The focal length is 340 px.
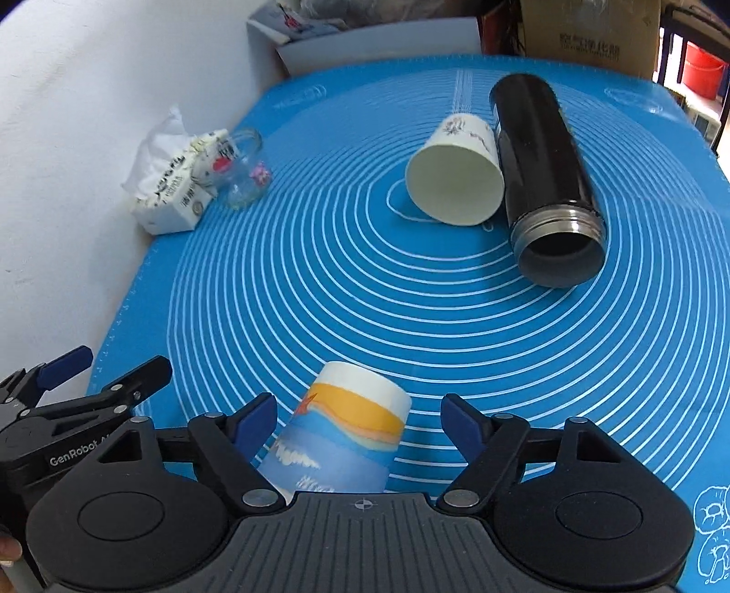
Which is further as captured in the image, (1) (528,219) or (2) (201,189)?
(2) (201,189)

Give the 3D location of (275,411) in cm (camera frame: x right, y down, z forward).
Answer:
(-3.9, 3.9, 14.1)

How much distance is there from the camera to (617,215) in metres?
0.202

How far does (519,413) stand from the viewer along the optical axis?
169 millimetres

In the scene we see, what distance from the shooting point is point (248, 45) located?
415 mm

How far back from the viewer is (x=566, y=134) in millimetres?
179

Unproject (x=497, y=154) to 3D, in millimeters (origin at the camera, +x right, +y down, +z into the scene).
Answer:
(89, -112, 198)

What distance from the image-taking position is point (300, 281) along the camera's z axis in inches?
9.95

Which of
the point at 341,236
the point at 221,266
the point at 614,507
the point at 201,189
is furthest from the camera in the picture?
the point at 201,189

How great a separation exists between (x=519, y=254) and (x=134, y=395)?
0.221 m

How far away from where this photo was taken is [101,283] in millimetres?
307

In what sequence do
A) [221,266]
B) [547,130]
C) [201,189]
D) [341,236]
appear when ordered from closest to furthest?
[547,130] < [341,236] < [221,266] < [201,189]

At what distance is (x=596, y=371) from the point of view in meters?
0.164

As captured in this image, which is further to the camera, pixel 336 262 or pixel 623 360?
pixel 336 262

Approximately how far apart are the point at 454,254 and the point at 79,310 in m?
0.387

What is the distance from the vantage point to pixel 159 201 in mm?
296

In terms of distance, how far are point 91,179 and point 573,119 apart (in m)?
0.530

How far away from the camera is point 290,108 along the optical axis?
0.415m

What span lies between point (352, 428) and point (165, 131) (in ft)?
1.262

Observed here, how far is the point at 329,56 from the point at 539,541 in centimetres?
63.4

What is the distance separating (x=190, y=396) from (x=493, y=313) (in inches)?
8.85

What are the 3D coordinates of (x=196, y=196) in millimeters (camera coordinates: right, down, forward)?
(-183, -135, 320)

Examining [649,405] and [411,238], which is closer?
[649,405]
